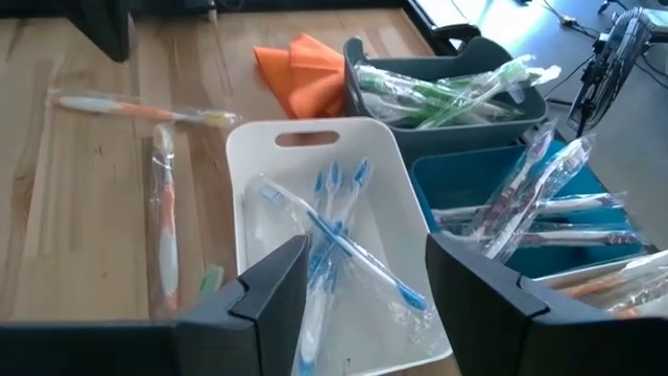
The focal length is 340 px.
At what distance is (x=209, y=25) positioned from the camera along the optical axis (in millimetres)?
462

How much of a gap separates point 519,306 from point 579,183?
0.323m

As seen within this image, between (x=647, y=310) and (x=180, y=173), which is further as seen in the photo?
(x=180, y=173)

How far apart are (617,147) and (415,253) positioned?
216.4 cm

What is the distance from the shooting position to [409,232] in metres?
0.257

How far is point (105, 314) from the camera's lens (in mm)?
248

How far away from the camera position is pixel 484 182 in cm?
34.3

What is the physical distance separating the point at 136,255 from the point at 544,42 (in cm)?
279.3

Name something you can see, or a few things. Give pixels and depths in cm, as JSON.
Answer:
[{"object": "white bin", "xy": [407, 190], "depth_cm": 26.3}]

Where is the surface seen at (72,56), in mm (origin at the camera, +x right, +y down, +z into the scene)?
(-311, -151, 387)

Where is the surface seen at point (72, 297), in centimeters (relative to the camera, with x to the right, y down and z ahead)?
(-20.2, 8.2, 25.1)

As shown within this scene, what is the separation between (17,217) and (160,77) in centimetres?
20.0

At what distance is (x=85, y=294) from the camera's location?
0.254 m

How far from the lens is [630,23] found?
1.447 meters

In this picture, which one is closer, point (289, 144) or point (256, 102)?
point (289, 144)

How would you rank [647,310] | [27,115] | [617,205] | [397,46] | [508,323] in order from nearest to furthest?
[508,323] → [647,310] → [617,205] → [27,115] → [397,46]

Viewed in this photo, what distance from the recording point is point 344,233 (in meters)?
0.283

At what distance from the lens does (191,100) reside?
0.380 metres
